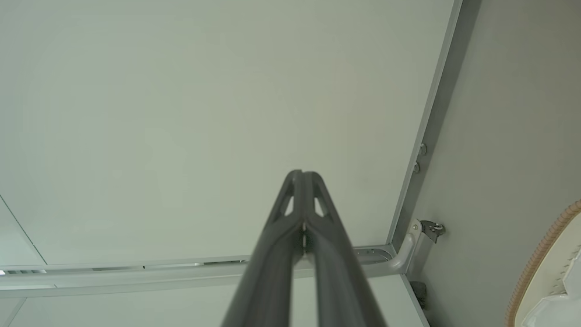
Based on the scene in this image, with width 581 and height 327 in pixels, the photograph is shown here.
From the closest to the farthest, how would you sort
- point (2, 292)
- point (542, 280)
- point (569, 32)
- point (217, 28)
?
point (542, 280) < point (569, 32) < point (217, 28) < point (2, 292)

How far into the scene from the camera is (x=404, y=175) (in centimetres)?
93.1

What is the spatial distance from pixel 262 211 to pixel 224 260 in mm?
270

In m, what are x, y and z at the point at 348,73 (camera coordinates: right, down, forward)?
(0.145, -0.226, 0.727)

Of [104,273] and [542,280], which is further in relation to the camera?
[104,273]

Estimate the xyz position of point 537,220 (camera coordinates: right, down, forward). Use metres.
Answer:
(0.492, 0.113, 0.549)

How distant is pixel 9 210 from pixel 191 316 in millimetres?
612

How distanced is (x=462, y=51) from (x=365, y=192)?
1.579ft

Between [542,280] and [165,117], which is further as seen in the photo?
[165,117]

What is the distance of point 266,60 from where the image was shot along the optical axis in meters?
0.691

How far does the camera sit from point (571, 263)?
365 millimetres

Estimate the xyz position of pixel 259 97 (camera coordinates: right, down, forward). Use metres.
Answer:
(-0.079, -0.168, 0.734)

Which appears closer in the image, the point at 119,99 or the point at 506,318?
the point at 506,318

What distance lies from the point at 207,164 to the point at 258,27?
382mm

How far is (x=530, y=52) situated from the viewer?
0.557m

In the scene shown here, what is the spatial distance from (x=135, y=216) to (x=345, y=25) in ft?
2.629

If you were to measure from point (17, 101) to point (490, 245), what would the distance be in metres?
1.170

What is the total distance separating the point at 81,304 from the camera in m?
0.854

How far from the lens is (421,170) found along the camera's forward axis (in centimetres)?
98.9

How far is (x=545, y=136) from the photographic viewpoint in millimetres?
532

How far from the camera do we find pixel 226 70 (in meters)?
0.689

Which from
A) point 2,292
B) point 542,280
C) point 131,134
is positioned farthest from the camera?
point 2,292

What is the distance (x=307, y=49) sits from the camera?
27.10 inches
